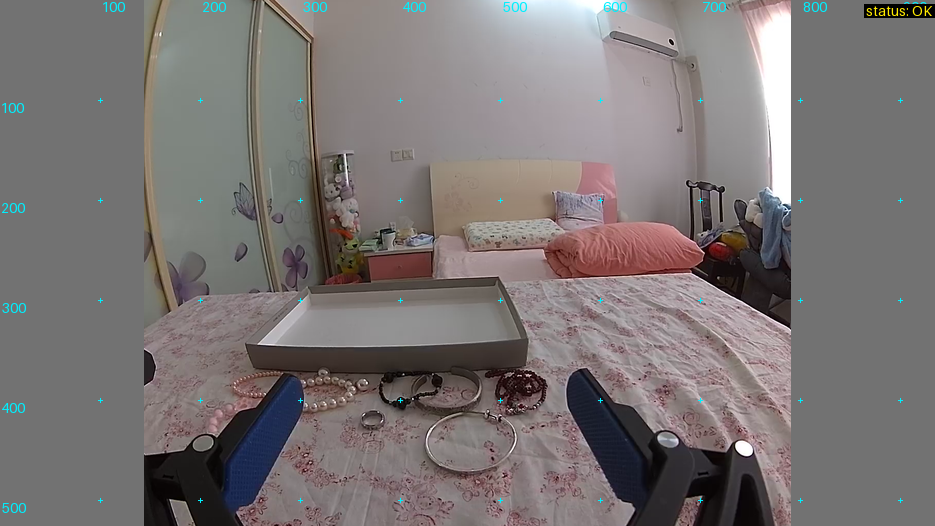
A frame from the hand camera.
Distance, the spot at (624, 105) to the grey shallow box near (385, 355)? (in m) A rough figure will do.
2.9 m
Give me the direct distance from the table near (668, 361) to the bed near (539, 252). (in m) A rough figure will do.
1.6 m
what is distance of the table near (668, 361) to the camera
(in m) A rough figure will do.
0.3 m
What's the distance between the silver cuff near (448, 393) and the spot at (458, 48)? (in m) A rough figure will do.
2.6 m
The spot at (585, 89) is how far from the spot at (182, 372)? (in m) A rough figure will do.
2.9 m
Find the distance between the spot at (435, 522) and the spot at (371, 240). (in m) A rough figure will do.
2.3 m
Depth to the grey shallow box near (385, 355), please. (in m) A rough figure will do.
0.3 m
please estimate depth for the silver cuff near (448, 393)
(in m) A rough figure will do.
0.3 m
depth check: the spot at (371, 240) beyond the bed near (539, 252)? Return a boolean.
True
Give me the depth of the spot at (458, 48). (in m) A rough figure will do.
2.1 m
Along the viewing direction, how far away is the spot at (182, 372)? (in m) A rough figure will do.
0.3 m
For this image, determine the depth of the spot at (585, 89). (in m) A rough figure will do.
2.2 m
